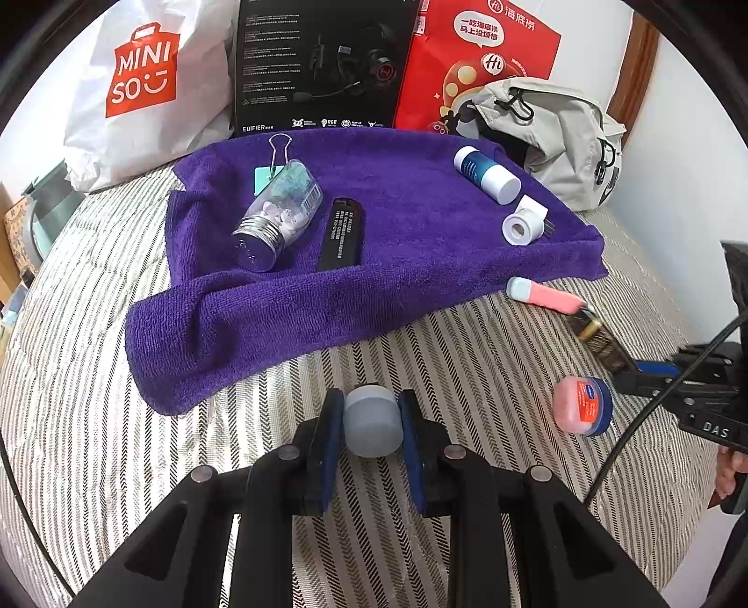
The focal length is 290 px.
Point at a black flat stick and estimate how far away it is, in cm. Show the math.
Location: (341, 234)
Endpoints: (325, 234), (363, 238)
Apparent size = sqrt((363 - 325)^2 + (238 - 234)^2) = 38 px
Physical size: about 2.4 cm
Depth = focal length * physical size / apparent size = 290 * 2.4 / 38 = 18.3 cm
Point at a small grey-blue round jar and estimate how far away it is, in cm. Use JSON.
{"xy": [373, 423], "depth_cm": 10.0}
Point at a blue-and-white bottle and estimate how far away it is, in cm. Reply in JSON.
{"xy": [486, 174], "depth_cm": 24.4}
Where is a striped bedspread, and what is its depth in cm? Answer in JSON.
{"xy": [468, 356], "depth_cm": 15.1}
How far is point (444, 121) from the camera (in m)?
0.307
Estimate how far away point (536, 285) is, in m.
0.172
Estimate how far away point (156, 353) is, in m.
0.090
